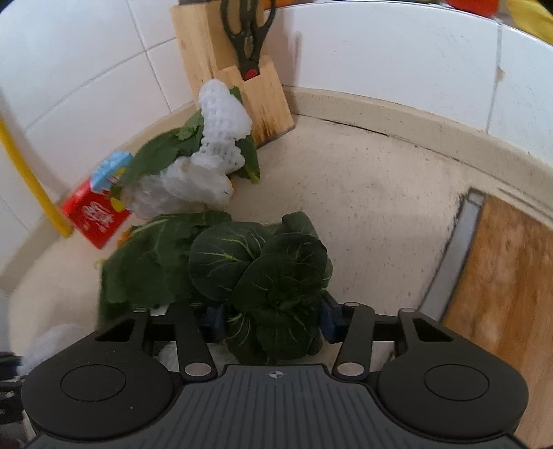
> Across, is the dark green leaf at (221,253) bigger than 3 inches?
No
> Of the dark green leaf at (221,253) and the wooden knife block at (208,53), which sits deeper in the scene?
wooden knife block
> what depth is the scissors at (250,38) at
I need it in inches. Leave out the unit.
8.9
